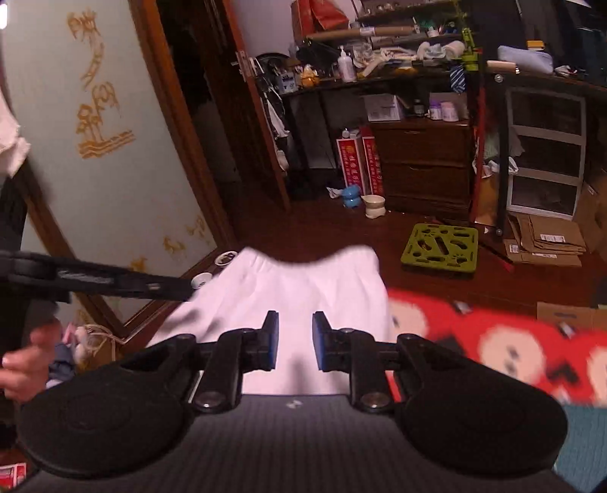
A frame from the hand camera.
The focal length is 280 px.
(1) I need to know if the point at column 182, row 34 is closer than 100 cm to the camera.
Solution: No
(2) Of the red patterned cloth at column 493, row 341 and the point at column 330, row 139, which lies nearer to the camera?
Solution: The red patterned cloth at column 493, row 341
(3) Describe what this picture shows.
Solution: A black gripper faces a white cloth and a red patterned fabric, with a cluttered desk, a wooden drawer cabinet and a frosted door with gold designs in the room behind.
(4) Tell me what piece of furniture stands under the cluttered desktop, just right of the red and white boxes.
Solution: A brown wooden cabinet with drawers stands there.
(5) Please tell me the depth of the point at column 422, row 182 as seen from the camera. I need it in centimeters.
Solution: 125.5 cm
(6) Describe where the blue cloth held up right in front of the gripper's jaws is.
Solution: The cloth right in front of the gripper's jaws is white, not blue.
